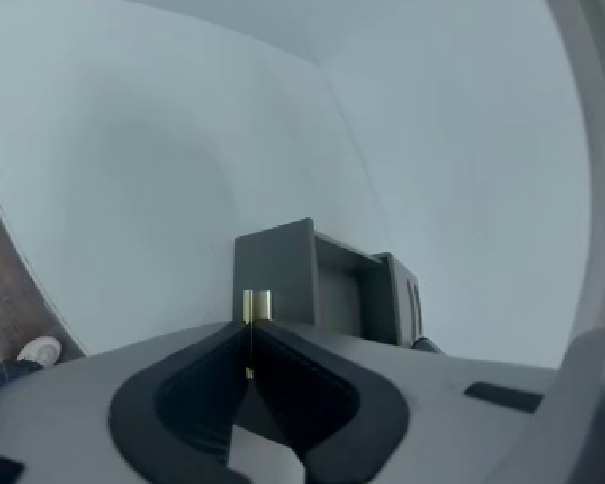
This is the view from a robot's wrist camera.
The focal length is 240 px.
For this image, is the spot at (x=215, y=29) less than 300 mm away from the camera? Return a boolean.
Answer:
true
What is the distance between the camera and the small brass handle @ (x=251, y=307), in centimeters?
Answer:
around 11.5 cm
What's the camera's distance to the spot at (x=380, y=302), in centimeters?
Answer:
around 23.3 cm
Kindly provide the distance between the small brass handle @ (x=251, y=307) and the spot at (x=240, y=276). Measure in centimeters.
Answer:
around 2.9 cm
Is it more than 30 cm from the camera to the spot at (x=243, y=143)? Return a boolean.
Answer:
false
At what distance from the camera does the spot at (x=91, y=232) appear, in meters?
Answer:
around 0.079 m
